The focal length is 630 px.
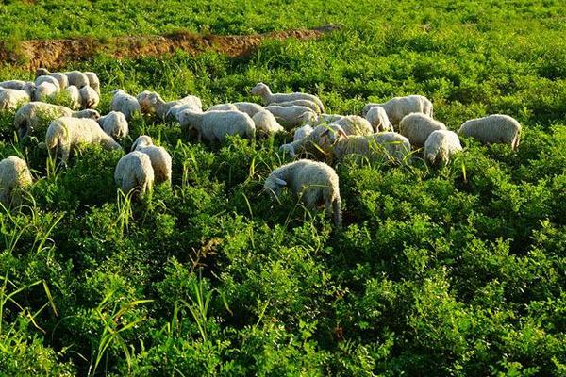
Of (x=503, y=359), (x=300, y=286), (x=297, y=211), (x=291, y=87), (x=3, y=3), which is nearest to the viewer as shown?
(x=503, y=359)

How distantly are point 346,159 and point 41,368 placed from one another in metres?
4.76

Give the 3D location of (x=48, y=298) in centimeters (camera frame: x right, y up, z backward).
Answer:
(-196, -92, -524)

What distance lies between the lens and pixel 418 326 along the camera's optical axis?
5.08m

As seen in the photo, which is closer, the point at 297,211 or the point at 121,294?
the point at 121,294

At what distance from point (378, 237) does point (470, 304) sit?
1.25 meters

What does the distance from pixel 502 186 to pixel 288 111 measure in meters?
3.69

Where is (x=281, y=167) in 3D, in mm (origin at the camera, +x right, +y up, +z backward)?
(-17, 255, -7535)

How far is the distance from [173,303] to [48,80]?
22.4ft

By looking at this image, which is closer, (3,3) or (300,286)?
(300,286)

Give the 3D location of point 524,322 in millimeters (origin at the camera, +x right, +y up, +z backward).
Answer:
(2019, -1122, -5242)

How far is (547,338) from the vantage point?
16.0ft

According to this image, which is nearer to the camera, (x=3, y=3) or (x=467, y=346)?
(x=467, y=346)

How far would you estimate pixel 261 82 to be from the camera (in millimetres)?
12711

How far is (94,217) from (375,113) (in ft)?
15.0

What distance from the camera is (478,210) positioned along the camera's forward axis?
725 centimetres

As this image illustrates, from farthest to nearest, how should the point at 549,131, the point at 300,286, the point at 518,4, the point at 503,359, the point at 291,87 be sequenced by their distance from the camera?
the point at 518,4
the point at 291,87
the point at 549,131
the point at 300,286
the point at 503,359

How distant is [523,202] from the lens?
282 inches

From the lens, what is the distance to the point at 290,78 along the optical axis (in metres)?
13.1

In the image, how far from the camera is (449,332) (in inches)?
193

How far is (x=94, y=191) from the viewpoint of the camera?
7285mm

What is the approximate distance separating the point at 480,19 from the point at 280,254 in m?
16.9

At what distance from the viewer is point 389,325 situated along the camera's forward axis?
5.36m
